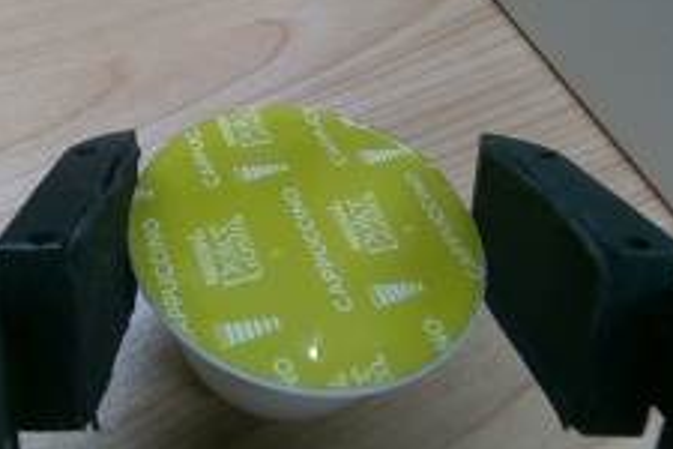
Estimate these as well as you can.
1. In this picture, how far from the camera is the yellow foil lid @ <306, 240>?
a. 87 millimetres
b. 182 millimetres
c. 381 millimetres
a. 87 millimetres
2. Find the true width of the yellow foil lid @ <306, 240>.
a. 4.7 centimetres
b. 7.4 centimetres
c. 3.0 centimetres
a. 4.7 centimetres
